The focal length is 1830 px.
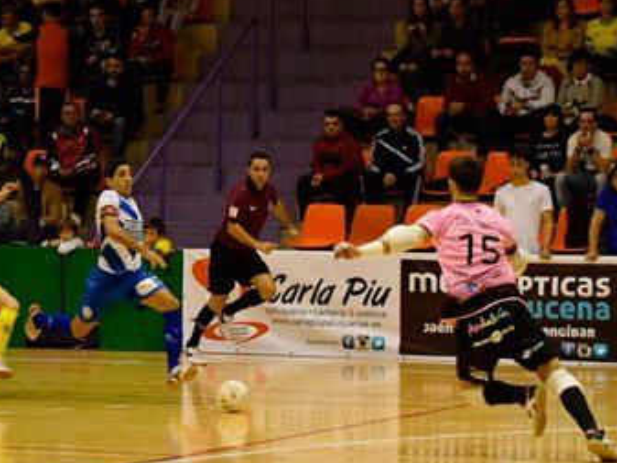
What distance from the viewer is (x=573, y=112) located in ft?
72.4

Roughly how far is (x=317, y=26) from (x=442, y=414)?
510 inches

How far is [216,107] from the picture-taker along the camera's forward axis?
2541 centimetres

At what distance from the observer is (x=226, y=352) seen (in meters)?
21.5

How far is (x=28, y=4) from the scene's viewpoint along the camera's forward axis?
27352mm

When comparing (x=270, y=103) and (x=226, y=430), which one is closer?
(x=226, y=430)

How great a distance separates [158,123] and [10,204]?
12.6 feet

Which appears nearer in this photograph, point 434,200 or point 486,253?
point 486,253

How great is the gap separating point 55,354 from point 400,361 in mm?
4044

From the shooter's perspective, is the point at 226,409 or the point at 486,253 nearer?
the point at 486,253

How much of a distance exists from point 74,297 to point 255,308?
2.30m

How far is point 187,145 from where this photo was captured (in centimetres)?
2533

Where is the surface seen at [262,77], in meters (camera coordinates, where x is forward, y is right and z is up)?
(26.14, -0.65, 2.19)

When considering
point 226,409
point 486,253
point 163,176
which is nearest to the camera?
point 486,253

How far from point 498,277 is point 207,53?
15.7 metres

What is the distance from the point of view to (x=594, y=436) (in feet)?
36.2

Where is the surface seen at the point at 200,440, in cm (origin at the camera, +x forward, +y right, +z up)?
(1222, -72, -139)

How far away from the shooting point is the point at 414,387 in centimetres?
1688

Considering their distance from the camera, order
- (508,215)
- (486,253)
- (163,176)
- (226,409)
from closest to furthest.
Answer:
(486,253) → (226,409) → (508,215) → (163,176)

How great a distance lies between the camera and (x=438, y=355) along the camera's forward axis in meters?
20.4

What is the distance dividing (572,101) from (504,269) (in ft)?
37.5

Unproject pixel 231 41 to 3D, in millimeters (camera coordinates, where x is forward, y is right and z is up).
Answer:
(26528, -1113, 2756)

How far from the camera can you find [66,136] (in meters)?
23.6
